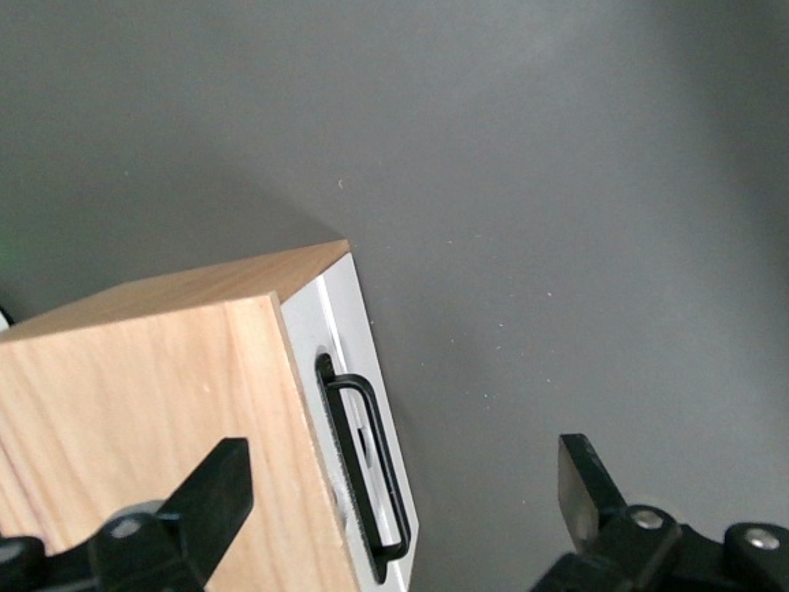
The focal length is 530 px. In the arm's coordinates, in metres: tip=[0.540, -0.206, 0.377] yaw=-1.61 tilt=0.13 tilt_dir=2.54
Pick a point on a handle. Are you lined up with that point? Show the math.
Handle: pixel (386, 463)
Where the gripper would land: (456, 256)
Error right in the image ~ -0.054 m
Error up in the image ~ -0.150 m
Image right, in the arm's axes = (cos(yaw), sin(yaw)) = (cos(-1.61), sin(-1.61)) = (-0.039, -0.999)
Image up, in the arm's axes = (-sin(yaw), cos(yaw)) = (0.999, -0.039)
Move = error right * image right + error up * image up = -0.054 * (-0.039, -0.999) + (-0.150) * (0.999, -0.039) = (-0.148, 0.060) m
Goal = tip + move = (0.540, -0.206) + (-0.148, 0.060) = (0.392, -0.146) m
Distance to move = sqrt((-0.148)**2 + 0.060**2) = 0.160 m
Lined up (within 0.02 m)? 0.160 >= 0.02, so no
